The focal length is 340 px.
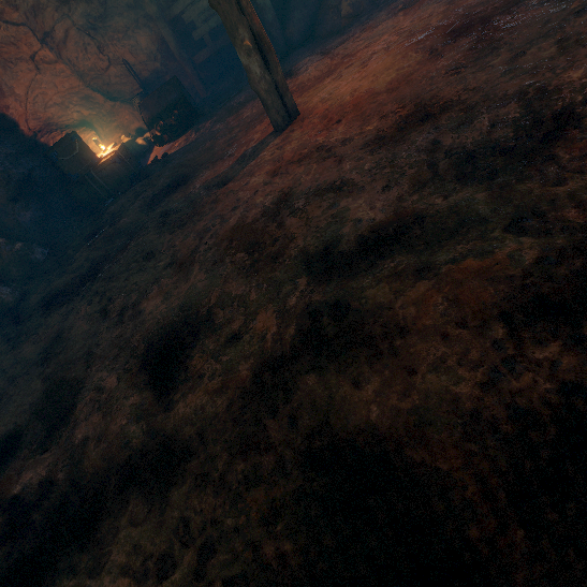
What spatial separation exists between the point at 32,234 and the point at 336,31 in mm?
10354

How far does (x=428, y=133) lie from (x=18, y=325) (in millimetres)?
7844

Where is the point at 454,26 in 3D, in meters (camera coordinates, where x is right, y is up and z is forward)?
(2.46, 4.11, 5.68)

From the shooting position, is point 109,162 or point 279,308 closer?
point 279,308

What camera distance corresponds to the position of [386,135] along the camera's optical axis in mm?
4577

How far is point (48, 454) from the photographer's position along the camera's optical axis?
3355 millimetres

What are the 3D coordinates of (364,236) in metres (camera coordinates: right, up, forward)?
(0.68, 0.55, 3.45)

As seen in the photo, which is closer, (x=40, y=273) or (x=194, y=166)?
(x=194, y=166)

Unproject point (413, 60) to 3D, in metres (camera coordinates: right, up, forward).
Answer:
(1.79, 3.50, 5.49)

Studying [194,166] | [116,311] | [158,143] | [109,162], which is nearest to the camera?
[116,311]

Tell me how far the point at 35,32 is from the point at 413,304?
45.6ft

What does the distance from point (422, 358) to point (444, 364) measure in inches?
5.3

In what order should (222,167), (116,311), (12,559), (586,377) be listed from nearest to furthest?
(586,377), (12,559), (116,311), (222,167)

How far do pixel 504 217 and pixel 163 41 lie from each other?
14.0 m

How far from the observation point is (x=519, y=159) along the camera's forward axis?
3194mm

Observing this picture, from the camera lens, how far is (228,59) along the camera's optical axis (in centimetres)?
1302

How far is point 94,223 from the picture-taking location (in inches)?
334

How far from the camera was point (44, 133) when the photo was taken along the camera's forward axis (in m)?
11.3

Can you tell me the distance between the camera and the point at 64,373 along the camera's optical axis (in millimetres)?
4327

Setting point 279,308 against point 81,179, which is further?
point 81,179

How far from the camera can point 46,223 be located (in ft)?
34.2

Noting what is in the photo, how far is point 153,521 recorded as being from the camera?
2.35 m

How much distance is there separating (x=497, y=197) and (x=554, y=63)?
1.96 metres
